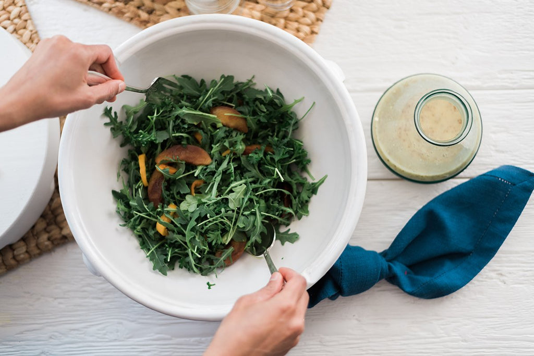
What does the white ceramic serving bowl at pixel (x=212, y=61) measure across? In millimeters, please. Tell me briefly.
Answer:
318 mm, roughly.
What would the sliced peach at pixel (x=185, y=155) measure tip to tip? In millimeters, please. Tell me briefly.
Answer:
56 mm.
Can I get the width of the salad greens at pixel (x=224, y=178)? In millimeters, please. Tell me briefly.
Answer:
Roughly 234 mm.
